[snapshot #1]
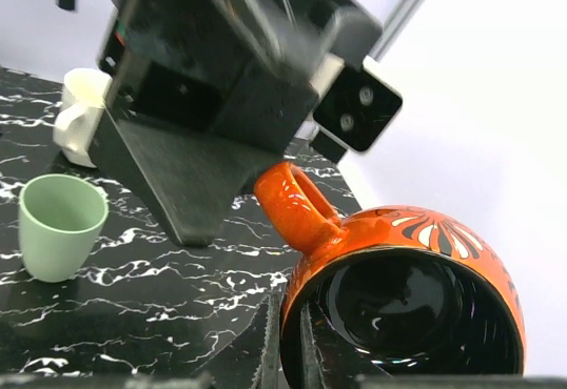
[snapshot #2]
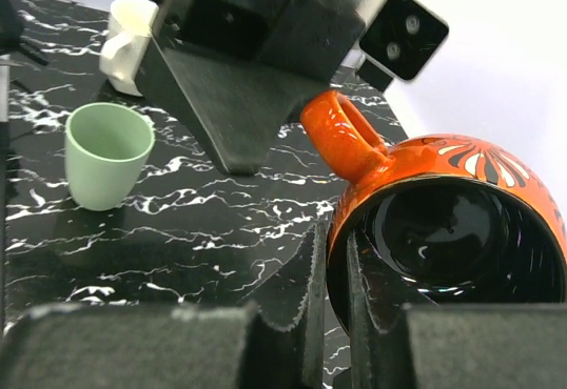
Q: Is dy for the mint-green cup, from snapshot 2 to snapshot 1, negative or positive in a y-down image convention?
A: positive
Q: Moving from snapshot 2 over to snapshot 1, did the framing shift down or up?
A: up
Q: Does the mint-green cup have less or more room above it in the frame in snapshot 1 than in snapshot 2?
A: more
